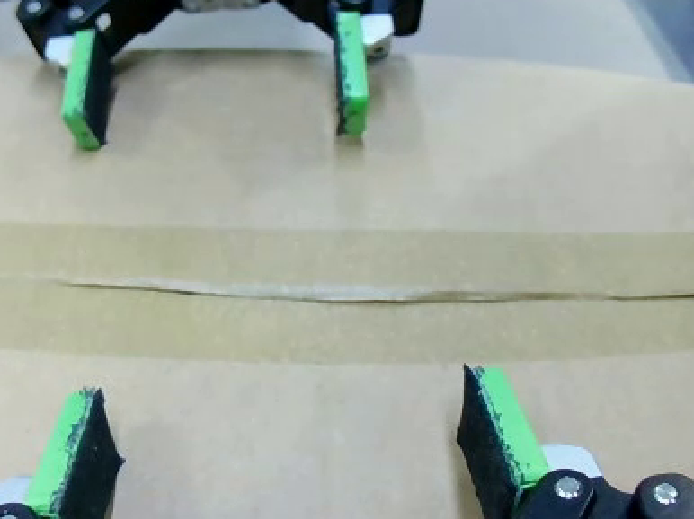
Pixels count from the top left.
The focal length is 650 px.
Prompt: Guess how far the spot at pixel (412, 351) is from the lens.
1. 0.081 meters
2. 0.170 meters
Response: 2. 0.170 meters

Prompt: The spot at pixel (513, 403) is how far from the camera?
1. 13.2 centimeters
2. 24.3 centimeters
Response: 1. 13.2 centimeters

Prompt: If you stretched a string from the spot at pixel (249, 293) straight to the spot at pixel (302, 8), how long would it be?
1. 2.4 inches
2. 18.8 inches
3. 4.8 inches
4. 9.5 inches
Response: 3. 4.8 inches

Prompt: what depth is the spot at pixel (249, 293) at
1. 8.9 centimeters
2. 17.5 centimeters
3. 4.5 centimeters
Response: 2. 17.5 centimeters

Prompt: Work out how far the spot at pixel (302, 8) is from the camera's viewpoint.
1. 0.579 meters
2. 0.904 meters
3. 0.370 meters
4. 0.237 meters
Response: 4. 0.237 meters

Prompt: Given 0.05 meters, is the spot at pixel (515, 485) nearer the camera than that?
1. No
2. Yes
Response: 1. No

